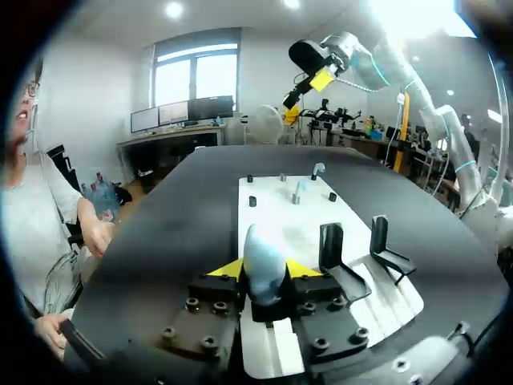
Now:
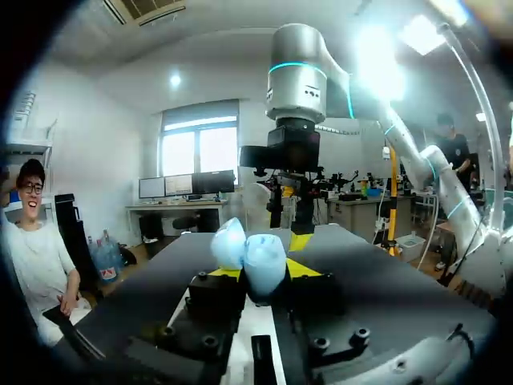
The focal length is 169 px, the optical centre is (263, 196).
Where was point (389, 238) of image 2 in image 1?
hidden
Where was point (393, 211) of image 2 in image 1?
[399, 154]
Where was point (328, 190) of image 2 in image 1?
[332, 122]
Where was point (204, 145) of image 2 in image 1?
[201, 72]
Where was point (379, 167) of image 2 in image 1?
[380, 114]
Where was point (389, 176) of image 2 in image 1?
[391, 125]
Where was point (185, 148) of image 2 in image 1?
[180, 76]
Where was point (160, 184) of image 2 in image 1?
[154, 115]
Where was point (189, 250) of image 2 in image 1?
[213, 160]
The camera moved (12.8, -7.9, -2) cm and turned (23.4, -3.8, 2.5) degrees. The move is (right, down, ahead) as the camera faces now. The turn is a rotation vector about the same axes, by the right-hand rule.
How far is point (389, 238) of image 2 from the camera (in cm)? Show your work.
In image 1: hidden, so can't triangulate
Depth ≈ 80.1 cm
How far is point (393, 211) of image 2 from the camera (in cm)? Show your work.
In image 1: (399, 154)
Lens distortion: too large to triangulate
Depth ≈ 78.8 cm
